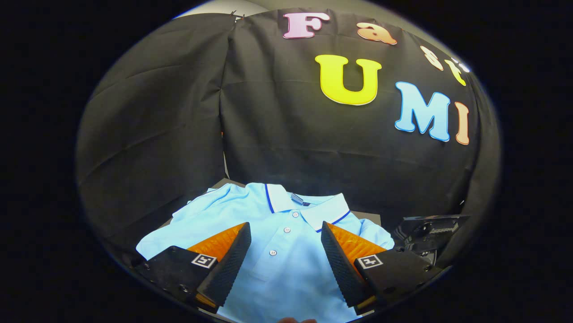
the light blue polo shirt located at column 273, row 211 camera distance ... 235mm.
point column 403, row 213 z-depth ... 671mm.
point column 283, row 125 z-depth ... 687mm.
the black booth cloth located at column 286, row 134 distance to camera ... 706mm.
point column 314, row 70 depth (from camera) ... 534mm.
